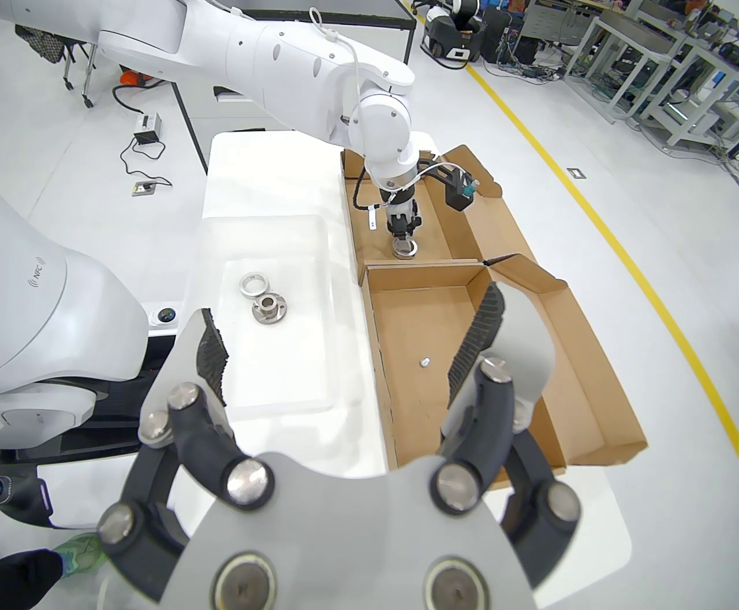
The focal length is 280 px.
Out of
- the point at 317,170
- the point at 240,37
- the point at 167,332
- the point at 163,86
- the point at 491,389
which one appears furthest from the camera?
the point at 163,86

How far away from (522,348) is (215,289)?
1.614ft

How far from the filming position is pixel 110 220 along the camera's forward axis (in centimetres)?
145.6

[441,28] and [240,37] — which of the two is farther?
[441,28]

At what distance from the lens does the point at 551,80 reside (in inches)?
118.51

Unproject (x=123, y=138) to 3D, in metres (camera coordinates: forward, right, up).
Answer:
(1.835, -1.596, 1.072)

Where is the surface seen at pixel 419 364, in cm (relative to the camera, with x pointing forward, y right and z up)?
(44.6, 9.9, -11.3)

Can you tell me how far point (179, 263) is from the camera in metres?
1.35

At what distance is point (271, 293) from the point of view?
0.47 metres

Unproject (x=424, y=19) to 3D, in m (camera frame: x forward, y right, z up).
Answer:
(3.227, 0.842, 3.383)

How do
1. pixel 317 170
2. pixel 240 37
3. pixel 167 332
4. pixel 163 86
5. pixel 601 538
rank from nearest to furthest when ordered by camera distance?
pixel 240 37, pixel 601 538, pixel 317 170, pixel 167 332, pixel 163 86

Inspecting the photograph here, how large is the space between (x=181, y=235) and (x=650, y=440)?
242.2cm

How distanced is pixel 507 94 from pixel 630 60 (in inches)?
77.68

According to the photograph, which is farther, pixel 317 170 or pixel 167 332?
pixel 167 332

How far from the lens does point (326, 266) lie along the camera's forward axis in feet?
1.72

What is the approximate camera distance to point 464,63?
2994mm

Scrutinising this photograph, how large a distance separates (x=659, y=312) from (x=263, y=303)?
2101 millimetres

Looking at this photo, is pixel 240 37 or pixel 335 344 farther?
pixel 335 344

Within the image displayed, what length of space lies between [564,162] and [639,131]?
147.2 cm

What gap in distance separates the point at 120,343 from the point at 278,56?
449 mm

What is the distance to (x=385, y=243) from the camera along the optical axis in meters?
0.57

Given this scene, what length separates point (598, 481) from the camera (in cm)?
39.7

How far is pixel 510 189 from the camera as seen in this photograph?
73.76 inches
